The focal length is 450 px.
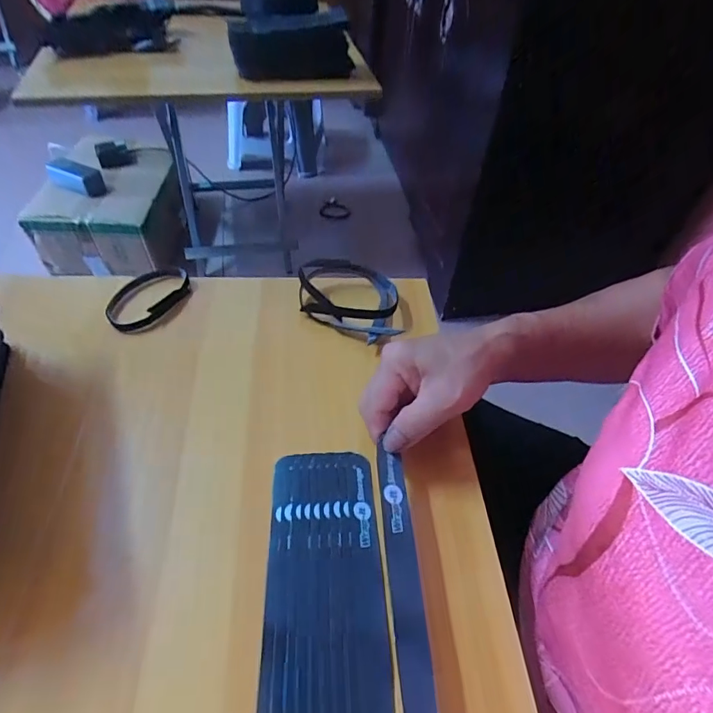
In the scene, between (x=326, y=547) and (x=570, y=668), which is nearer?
(x=570, y=668)

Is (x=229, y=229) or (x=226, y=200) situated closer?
(x=229, y=229)

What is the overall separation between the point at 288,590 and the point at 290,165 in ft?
4.82

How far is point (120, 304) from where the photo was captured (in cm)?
42.1

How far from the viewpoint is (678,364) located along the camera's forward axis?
8.68 inches

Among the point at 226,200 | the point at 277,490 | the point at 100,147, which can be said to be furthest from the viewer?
the point at 226,200

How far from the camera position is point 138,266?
3.719 ft

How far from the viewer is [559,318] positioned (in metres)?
0.34

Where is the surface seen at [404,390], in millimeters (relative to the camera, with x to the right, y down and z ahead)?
(33, 23, 310)

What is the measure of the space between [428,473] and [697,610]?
0.18 metres

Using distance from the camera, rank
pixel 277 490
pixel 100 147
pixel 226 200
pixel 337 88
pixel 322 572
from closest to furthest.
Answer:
pixel 322 572
pixel 277 490
pixel 337 88
pixel 100 147
pixel 226 200

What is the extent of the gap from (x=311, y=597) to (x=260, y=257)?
1.04 m

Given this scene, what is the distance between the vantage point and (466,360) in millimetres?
302

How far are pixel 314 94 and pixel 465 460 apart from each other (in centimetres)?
74.5

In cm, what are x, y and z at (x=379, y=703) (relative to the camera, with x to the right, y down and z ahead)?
(1.3, 19.4, 25.4)

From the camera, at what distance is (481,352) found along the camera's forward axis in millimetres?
306

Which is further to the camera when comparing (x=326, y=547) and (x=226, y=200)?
(x=226, y=200)

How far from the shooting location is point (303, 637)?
0.897 ft

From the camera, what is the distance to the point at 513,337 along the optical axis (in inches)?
12.64

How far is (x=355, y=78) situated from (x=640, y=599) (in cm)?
84.2

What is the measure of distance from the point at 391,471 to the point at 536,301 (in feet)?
3.20

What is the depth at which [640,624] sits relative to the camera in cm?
19.1

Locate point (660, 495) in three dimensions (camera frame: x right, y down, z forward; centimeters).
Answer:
(13.5, 6.2, 20.1)
